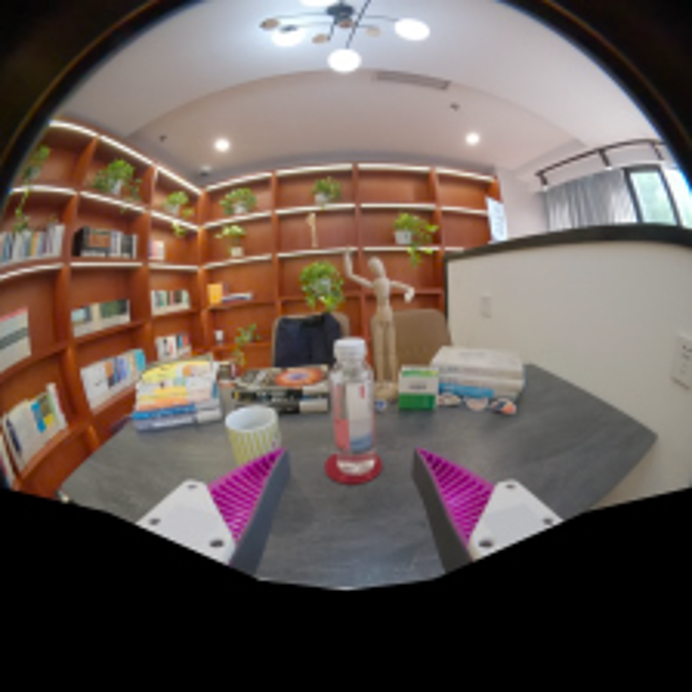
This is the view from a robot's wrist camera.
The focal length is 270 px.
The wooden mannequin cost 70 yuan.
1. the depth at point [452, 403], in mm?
566
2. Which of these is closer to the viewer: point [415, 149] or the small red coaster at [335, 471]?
small red coaster at [335, 471]
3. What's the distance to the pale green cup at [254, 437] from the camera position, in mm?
329
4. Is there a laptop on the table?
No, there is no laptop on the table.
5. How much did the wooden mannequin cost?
70 yuan
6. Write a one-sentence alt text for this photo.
A wide-angle view from a gripper facing a table with a few everyday items, in a room with shelves and plants.
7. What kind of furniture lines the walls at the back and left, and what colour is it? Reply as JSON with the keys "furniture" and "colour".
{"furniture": "bookshelves", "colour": "reddish brown"}
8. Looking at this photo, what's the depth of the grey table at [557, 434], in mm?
367
